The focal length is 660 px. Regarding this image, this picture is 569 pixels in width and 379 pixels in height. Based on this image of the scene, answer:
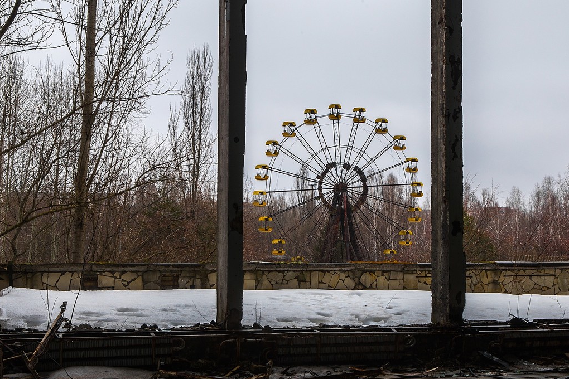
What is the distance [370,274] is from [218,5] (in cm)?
494

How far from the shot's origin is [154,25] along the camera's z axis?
28.0ft

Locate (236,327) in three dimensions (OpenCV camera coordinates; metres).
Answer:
(-0.24, 0.69, 3.36)

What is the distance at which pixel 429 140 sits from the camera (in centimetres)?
381

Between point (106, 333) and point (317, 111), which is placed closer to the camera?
point (106, 333)

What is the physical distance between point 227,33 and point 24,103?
20.4 feet

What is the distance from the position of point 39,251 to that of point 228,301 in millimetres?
7085

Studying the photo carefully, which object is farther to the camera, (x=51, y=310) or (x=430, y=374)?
(x=51, y=310)

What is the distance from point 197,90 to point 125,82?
24.8 ft

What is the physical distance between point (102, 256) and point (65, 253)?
24.7 inches

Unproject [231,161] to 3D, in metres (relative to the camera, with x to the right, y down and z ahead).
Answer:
(-0.26, -0.14, 3.39)

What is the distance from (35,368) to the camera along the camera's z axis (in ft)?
9.86

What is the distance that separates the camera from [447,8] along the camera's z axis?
367 cm

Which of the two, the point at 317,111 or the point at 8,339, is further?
the point at 317,111

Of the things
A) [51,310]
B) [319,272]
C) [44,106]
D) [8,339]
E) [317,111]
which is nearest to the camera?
[8,339]

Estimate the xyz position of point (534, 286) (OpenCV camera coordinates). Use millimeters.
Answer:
(3105, 1204, 8024)

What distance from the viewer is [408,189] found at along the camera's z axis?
14.9 m

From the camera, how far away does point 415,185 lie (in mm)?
14416

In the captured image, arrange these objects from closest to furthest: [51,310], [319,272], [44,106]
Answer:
[51,310] → [319,272] → [44,106]

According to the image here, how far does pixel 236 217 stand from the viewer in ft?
11.1

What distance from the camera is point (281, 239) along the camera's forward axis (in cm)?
1355

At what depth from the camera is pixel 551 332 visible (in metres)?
3.64

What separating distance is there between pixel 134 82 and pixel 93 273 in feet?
9.12
